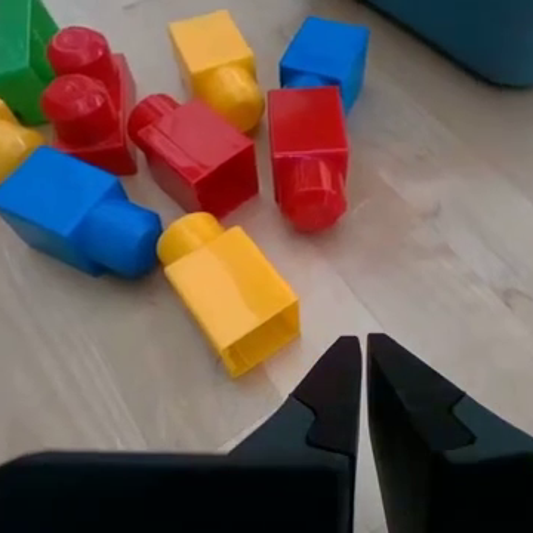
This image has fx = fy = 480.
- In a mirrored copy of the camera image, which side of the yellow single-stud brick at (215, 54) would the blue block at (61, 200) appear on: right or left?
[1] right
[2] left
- 1
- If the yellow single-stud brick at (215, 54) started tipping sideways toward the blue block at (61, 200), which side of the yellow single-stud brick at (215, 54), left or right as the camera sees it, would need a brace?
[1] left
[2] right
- 1
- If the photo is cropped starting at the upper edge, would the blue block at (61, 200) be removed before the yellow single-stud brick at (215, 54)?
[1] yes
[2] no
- 2
